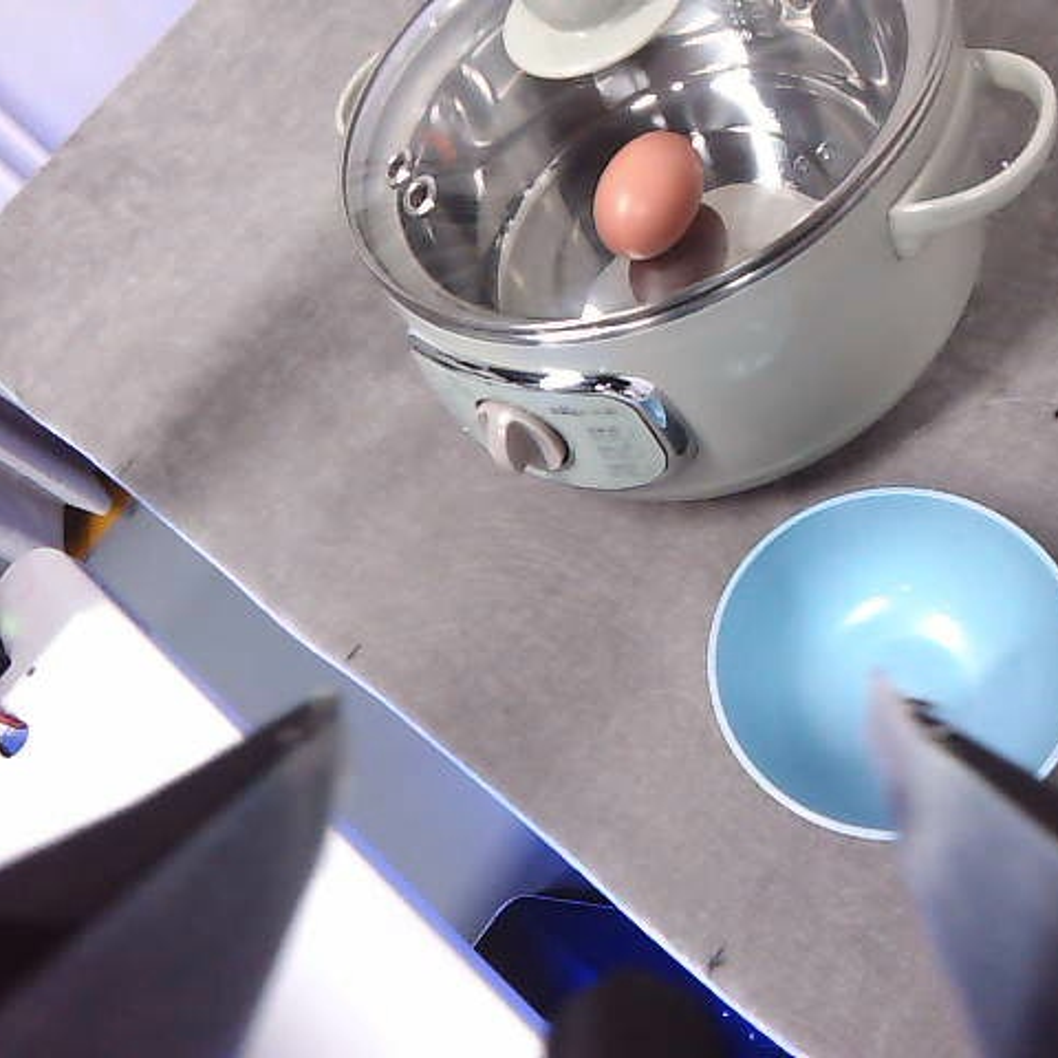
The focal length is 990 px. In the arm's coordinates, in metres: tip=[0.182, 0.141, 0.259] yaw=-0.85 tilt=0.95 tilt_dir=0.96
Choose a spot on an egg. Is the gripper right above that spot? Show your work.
Egg: pixel (649, 195)
Where the gripper would land: (838, 969)
Offset right in the picture ~ -0.035 m
Offset up in the picture ~ 0.285 m
Picture right, in the arm's axes = (cos(yaw), sin(yaw)) = (cos(-0.85), sin(-0.85)) = (0.660, -0.751)
Picture up, in the arm's axes = (-sin(yaw), cos(yaw)) = (0.751, 0.660)
Move = offset right * picture right + offset up * picture up = -0.035 * (0.660, -0.751) + 0.285 * (0.751, 0.660) = (0.191, 0.214) m
New position = tip + move = (0.182, 0.141) + (0.191, 0.214) = (0.373, 0.355) m
Length of the move = sqrt(0.191**2 + 0.214**2) = 0.287 m
Lined up (within 0.02 m)? 0.287 >= 0.02, so no
